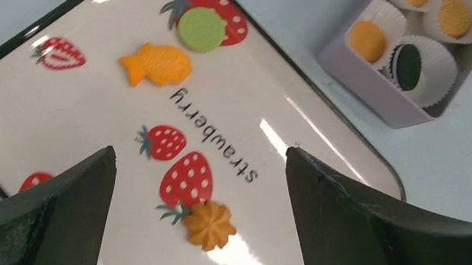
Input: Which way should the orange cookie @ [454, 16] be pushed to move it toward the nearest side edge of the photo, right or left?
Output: right
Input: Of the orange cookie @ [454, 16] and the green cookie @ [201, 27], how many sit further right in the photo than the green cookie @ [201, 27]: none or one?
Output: one
